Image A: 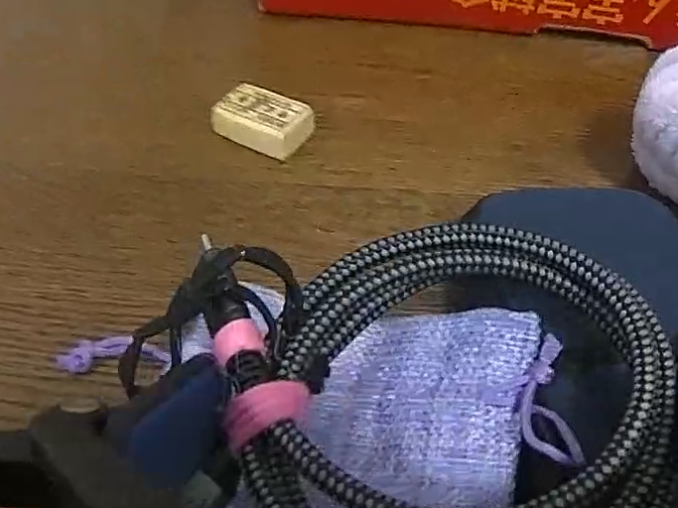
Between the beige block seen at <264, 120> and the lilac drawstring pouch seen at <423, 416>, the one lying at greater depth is the beige block.
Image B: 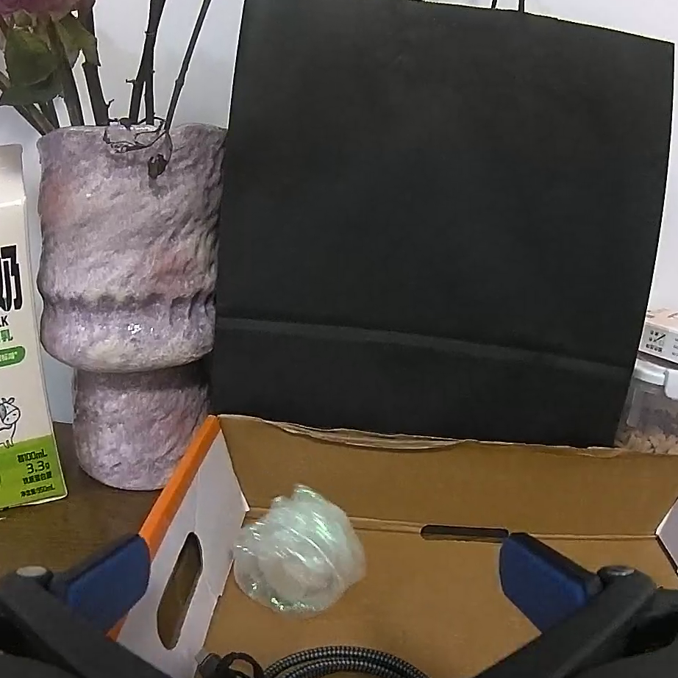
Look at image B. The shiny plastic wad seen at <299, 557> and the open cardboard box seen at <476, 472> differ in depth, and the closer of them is the shiny plastic wad.
